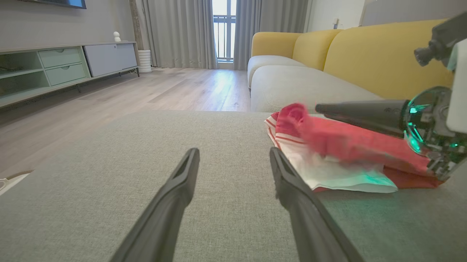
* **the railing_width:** 0.38m
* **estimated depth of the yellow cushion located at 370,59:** 0.93m
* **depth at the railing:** 3.37m
